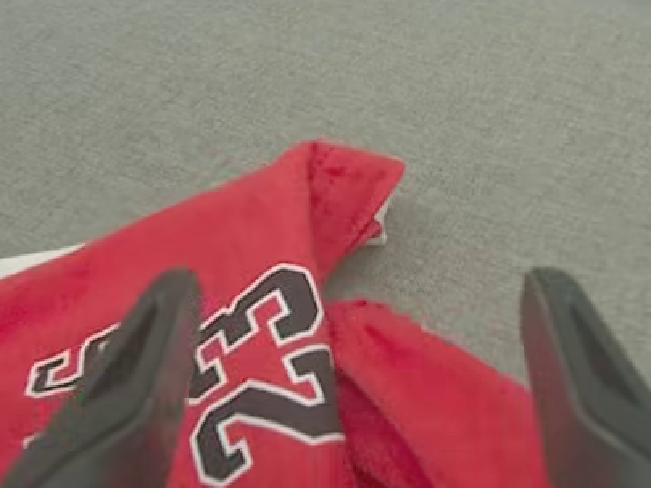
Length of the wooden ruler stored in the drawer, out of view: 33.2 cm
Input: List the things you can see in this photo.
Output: red fabric with lettering, grey surface, gripper fingers
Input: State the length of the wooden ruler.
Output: The wooden ruler is 33.2 cm long.
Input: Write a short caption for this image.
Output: Red printed fabric beneath a gripper
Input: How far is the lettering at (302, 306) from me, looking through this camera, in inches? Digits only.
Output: 5.6
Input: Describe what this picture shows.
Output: A rumpled red cloth with dark, white-edged characters lies on a grey textured surface, between two blurry dark gripper fingers.
